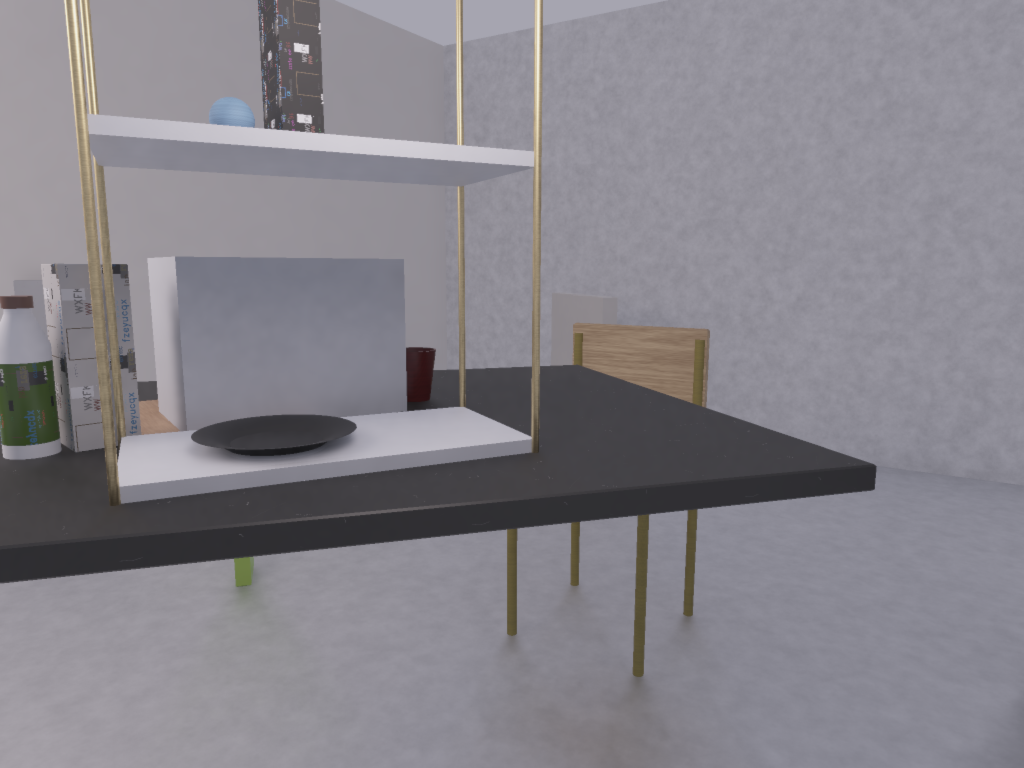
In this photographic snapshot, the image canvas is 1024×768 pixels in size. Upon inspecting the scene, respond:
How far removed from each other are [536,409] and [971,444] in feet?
11.547

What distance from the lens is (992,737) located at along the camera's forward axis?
1.582 meters

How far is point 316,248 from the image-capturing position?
4.088 metres

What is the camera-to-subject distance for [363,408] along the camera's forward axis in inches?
40.03

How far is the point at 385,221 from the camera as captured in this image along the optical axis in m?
4.542

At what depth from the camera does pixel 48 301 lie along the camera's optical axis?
2.703ft

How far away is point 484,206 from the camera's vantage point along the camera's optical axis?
486.0cm

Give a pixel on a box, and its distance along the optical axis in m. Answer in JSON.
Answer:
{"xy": [81, 353], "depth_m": 0.805}

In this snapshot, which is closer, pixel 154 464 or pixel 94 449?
pixel 154 464

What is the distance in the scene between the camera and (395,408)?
3.431 feet

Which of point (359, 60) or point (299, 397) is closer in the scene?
point (299, 397)

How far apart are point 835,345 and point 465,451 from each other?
3500 millimetres

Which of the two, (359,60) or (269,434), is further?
(359,60)

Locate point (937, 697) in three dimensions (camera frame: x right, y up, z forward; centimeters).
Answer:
(102.3, -75.4, 172.9)

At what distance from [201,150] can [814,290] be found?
368.2 centimetres

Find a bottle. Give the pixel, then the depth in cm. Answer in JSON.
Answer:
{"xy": [26, 384], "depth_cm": 77.7}

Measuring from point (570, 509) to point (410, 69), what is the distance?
14.876 feet

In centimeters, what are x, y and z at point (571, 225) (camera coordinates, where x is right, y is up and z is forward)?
(37.5, 99.8, 453.1)

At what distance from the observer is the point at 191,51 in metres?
3.351
